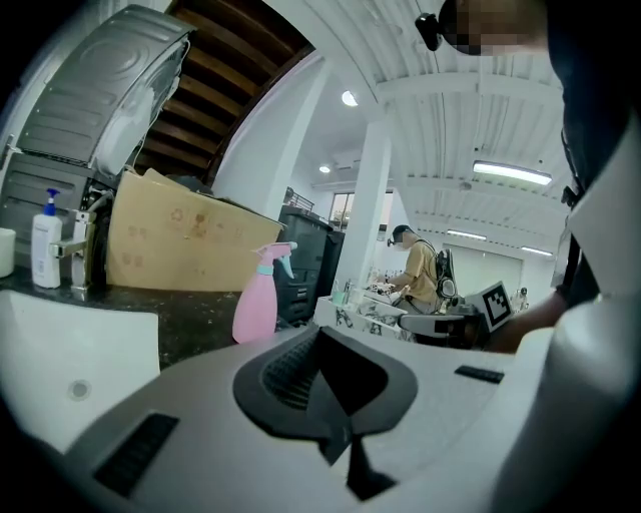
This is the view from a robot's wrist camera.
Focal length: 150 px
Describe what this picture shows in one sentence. A wide-angle view over a pale device with a black fitting shows a white sink and a dark counter holding a cardboard box and bottles, with people in a bright, white-ceilinged room beyond.
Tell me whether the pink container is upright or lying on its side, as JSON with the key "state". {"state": "upright"}
Which has more distance from the camera: the surface at (368, 214) or the bottle at (258, 295)? the surface at (368, 214)
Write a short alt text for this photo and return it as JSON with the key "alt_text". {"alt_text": "Fisheye view of a bright workspace with a sink, a dark countertop, bottles, a cardboard box and people nearby"}
If I'm looking through this camera, how far away is the surface at (384, 320), in feet? 3.2 feet
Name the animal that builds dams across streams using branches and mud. The beaver
